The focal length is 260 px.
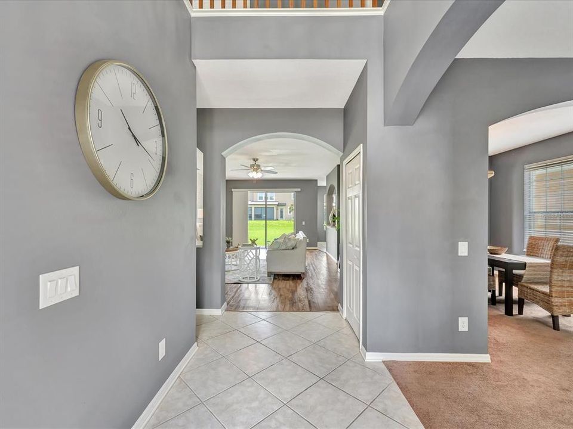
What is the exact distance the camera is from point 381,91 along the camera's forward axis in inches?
89.9

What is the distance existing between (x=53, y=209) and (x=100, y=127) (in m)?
0.42

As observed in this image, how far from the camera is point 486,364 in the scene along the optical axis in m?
2.25

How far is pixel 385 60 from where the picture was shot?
2246 mm

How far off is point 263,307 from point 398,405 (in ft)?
7.08

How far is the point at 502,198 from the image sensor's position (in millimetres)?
5391

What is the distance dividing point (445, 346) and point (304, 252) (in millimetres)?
3286

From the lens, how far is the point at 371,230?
230cm

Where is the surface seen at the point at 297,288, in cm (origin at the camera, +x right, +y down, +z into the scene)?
(20, 133, 459)

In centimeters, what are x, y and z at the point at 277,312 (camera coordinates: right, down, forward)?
(-12, 131, 343)

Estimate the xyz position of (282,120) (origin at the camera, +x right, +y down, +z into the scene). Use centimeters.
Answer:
(-5, -124, 336)

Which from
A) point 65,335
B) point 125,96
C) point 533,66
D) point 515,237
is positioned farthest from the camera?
point 515,237

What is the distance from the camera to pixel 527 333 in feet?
9.16

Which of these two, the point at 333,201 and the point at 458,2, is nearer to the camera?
the point at 458,2

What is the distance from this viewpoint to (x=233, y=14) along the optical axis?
231cm

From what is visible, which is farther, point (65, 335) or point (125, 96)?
point (125, 96)

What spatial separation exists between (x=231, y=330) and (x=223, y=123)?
8.39 ft

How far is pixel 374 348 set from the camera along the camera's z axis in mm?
2305

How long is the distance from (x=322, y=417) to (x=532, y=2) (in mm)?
3087

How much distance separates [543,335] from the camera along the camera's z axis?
2.75 metres

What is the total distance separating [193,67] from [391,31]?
1774mm

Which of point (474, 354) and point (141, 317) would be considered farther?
point (474, 354)

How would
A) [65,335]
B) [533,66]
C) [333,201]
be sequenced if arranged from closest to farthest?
[65,335], [533,66], [333,201]
